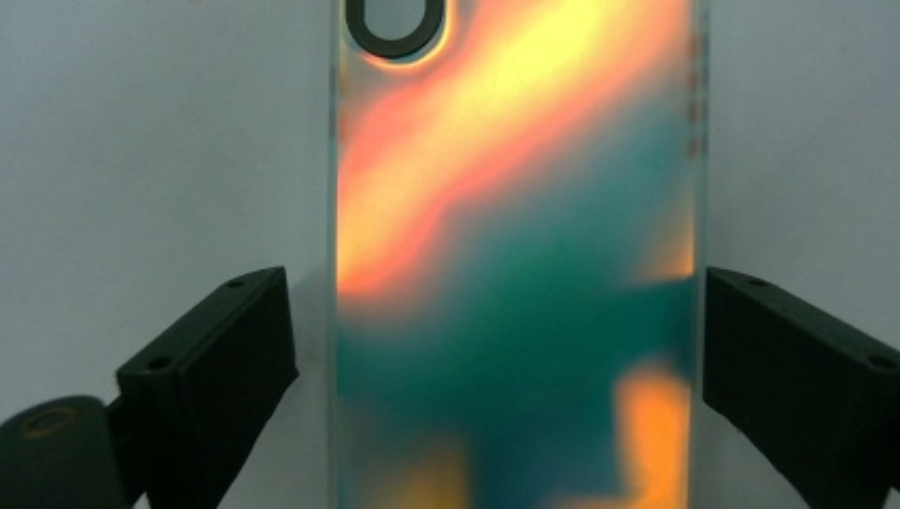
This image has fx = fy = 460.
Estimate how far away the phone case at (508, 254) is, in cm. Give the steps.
Actual span ≈ 7.5 cm
Endpoints: (336, 254), (697, 254)
Span in pixels = 697 - 336 = 361 px
Depth = focal length · actual span / span in pixels = 460 · 7.5 / 361 = 9.6 cm
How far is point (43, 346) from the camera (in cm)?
10.8
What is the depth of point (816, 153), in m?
0.098
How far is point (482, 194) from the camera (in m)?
0.088
